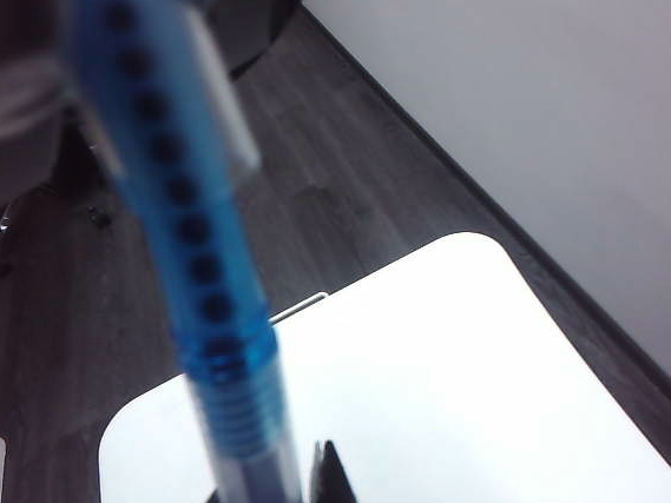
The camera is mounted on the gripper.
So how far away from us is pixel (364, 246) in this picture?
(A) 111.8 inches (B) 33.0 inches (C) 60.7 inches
(C)
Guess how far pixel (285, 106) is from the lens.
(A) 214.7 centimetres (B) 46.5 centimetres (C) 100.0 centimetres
(A)
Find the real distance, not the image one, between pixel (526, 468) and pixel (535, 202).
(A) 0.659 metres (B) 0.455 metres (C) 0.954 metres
(C)
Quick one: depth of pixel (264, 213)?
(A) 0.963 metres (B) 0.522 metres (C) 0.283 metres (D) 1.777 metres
(D)
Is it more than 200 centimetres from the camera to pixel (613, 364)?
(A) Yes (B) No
(B)
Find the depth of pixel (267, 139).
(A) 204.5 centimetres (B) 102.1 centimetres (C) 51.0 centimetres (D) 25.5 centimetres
(A)
